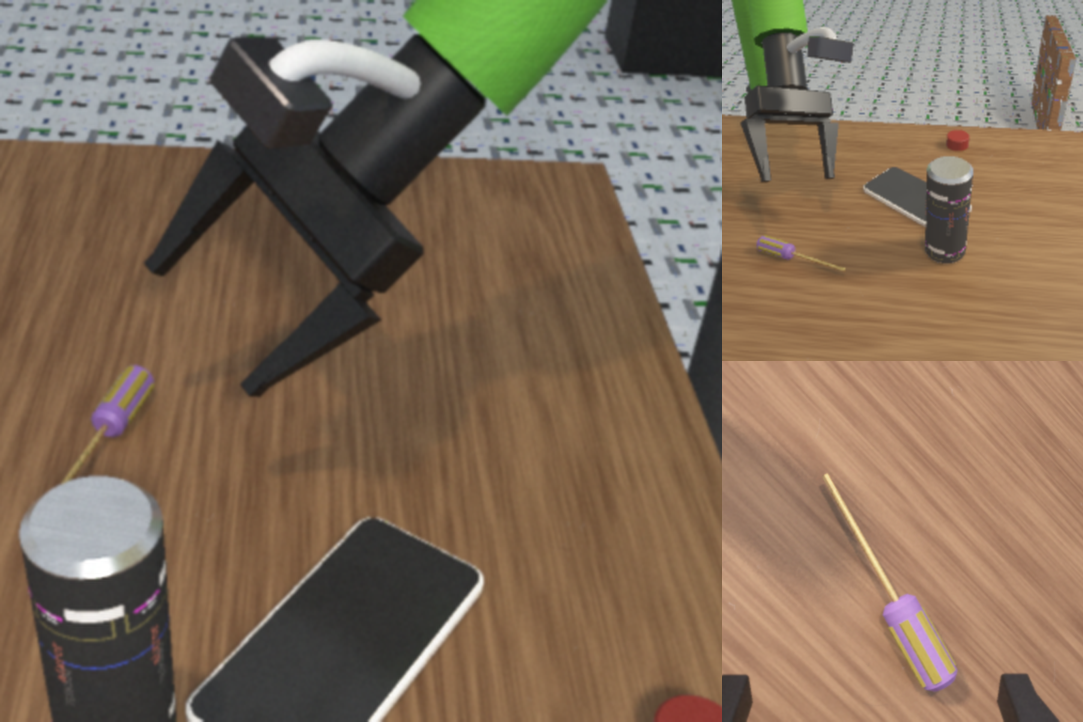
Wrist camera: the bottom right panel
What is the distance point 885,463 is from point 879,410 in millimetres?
35

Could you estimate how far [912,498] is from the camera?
0.897 ft

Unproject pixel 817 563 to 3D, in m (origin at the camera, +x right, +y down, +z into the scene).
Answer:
(-0.045, 0.012, 0.239)

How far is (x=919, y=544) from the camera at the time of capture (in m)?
0.267

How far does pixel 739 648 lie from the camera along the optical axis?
21.3 cm

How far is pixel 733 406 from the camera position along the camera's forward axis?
0.790 feet

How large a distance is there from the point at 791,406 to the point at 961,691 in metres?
0.185

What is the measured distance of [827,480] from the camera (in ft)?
0.786

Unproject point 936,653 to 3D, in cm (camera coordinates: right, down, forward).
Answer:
(1.7, 5.6, 23.2)

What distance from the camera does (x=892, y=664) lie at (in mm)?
243

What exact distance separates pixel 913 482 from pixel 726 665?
0.478 ft

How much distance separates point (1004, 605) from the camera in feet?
0.923

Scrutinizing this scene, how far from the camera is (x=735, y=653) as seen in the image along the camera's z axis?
0.212 m

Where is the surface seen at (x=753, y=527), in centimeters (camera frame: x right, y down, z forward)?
(-7.6, -0.7, 22.9)

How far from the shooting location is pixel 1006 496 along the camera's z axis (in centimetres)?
30.3
